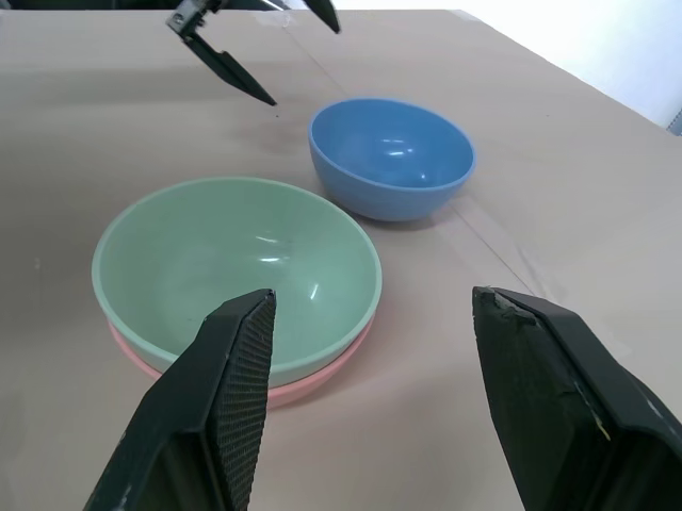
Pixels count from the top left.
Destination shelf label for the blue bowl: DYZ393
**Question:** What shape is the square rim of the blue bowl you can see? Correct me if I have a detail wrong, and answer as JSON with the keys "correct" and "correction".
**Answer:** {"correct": false, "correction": "The blue bowl's rim is round, not square."}

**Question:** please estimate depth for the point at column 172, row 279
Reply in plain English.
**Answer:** Looks like 0.25 meters.

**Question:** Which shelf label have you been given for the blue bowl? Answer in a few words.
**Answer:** Shelf label DYZ393

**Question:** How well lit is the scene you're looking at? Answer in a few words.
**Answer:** Brightly and evenly lit

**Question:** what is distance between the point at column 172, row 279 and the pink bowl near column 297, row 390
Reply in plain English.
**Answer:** That's roughly 0.10 meters.

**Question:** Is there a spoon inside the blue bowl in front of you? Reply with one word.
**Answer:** No

